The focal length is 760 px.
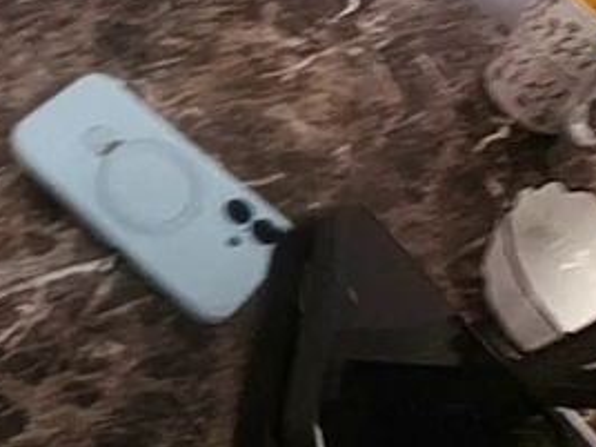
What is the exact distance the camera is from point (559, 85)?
56.9 cm

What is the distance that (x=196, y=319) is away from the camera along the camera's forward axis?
0.378 meters

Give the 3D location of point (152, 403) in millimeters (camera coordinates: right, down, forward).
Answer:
(-66, 85, 346)

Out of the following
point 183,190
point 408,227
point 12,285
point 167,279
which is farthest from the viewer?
point 408,227

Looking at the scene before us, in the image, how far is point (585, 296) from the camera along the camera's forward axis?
0.496 m

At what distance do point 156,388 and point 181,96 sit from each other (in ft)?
0.663

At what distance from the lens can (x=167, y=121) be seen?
45.8 centimetres

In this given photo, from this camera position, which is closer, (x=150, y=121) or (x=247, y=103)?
(x=150, y=121)

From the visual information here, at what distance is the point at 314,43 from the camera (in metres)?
0.569

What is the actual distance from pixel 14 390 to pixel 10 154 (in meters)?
0.140

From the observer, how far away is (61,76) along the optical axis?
44.6 centimetres

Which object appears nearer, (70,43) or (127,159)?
(127,159)

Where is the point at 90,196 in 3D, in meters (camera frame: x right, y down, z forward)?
(-0.106, -0.013, 0.379)

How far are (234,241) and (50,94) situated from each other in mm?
148

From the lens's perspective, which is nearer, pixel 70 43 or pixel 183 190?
pixel 183 190

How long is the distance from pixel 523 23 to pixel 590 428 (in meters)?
0.313

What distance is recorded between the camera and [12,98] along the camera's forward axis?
16.50 inches

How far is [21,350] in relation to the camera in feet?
1.095

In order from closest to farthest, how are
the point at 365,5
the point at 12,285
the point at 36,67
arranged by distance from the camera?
the point at 12,285 < the point at 36,67 < the point at 365,5

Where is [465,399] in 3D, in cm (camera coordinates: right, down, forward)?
(5.2, 5.4, 22.9)

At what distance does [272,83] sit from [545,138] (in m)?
0.246

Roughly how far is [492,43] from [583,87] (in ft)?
0.445

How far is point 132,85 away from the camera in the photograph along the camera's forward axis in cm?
46.5
